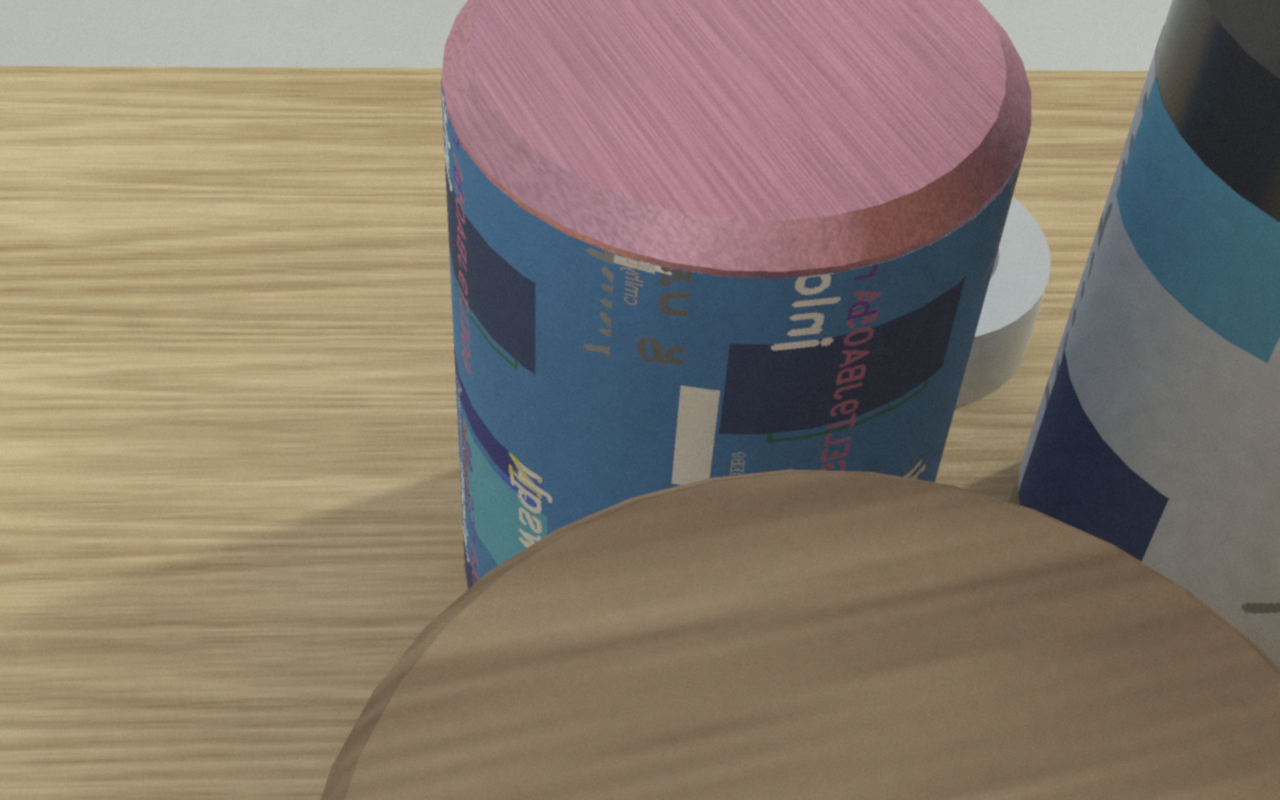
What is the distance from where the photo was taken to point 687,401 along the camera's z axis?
20.7cm

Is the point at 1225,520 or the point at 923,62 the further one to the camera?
the point at 1225,520

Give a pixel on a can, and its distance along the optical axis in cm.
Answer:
(714, 242), 19.0 cm

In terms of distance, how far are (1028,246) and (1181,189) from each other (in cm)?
10.6

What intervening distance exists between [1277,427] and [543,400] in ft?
0.316

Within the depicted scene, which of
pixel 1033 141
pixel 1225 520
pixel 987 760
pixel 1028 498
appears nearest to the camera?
pixel 987 760

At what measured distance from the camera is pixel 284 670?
277mm

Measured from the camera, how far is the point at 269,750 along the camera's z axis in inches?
10.51

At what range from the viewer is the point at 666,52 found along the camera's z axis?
0.210m

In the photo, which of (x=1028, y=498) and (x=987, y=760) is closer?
(x=987, y=760)

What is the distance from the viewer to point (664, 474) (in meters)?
0.217

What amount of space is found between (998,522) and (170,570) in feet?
0.645

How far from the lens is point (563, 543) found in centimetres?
12.1

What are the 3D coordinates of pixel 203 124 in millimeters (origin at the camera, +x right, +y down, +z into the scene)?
(-94, -59, 369)

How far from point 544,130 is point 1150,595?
10.2 cm

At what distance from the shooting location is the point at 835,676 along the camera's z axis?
115mm

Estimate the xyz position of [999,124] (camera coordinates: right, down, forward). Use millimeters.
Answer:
(43, -33, 205)

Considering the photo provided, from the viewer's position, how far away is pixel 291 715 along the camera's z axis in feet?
0.890
